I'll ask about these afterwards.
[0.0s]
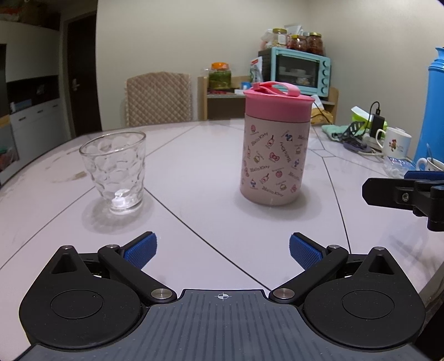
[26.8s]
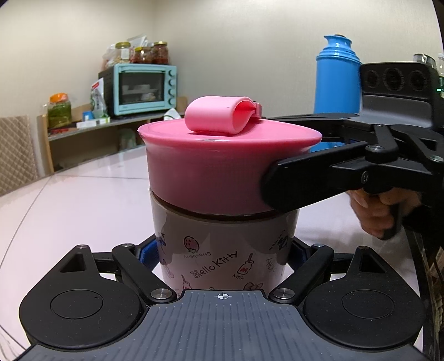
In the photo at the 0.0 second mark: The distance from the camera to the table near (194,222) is 236 millimeters.
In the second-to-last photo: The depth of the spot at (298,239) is 120 millimeters.
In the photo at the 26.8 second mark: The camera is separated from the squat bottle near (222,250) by 81 millimeters.
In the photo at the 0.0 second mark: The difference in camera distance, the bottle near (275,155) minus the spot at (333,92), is -933 millimeters.
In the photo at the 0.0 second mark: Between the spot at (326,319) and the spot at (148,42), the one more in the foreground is the spot at (326,319).
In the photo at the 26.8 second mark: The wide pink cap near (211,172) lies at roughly 70 millimeters from the camera.
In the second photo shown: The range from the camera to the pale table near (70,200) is 292 millimeters.
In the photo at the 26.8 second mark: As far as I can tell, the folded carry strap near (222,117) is 83 millimeters from the camera.
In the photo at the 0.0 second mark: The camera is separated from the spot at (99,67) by 1101 millimeters.
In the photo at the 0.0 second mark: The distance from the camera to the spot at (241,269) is 178 millimeters.
